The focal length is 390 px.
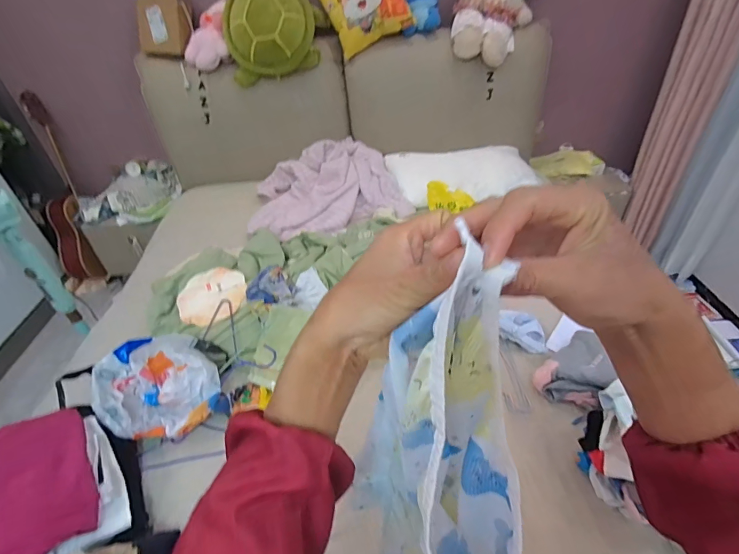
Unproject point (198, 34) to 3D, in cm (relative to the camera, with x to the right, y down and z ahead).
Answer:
(-78.8, -111.7, 179.0)

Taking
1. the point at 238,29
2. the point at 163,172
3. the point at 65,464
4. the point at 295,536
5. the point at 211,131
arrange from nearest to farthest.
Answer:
the point at 295,536 → the point at 65,464 → the point at 238,29 → the point at 211,131 → the point at 163,172

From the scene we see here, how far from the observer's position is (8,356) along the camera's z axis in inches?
66.93

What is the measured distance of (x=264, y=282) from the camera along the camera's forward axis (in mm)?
1155

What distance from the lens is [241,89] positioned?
184.0 cm

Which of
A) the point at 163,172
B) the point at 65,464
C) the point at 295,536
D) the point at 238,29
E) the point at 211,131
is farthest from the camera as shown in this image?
the point at 163,172

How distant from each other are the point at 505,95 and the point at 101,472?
2.079 m

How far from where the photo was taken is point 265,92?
72.27 inches

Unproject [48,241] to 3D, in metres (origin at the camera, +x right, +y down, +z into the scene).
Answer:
(-1.887, -0.207, 2.270)

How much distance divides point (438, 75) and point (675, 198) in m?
1.272

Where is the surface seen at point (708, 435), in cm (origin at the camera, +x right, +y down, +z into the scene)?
(20.7, 9.7, 23.6)

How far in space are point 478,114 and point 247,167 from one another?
3.935 feet

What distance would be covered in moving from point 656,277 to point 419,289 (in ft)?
0.416

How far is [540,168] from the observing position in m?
2.292

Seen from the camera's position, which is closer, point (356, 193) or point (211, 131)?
point (356, 193)

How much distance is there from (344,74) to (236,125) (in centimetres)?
58.4

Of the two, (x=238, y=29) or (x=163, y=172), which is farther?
(x=163, y=172)

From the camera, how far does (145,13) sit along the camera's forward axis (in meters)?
1.810

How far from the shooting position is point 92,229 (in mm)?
2201

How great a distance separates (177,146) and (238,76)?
0.476m

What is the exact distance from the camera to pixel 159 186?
2.271 m

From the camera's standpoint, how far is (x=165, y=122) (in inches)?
75.05
